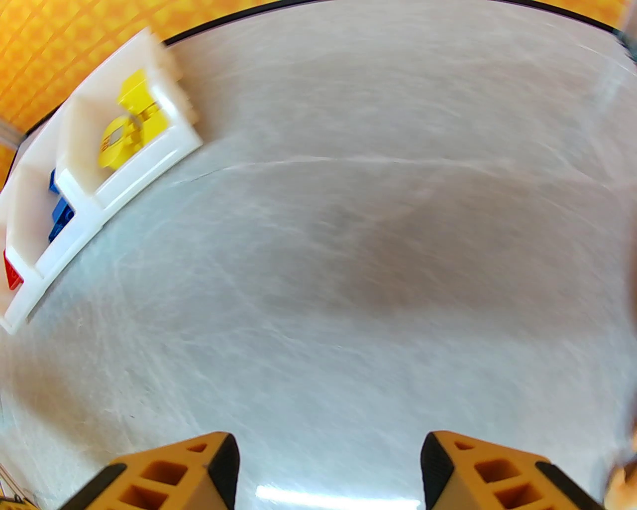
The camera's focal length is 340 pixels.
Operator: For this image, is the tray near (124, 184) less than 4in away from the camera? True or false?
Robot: false
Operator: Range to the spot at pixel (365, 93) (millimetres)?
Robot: 242mm
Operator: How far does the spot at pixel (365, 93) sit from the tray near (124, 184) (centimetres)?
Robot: 21.4cm
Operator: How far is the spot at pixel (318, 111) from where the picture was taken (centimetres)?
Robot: 24.7cm
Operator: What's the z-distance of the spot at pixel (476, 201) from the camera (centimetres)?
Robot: 20.5cm
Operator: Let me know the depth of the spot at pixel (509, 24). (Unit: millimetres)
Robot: 228mm
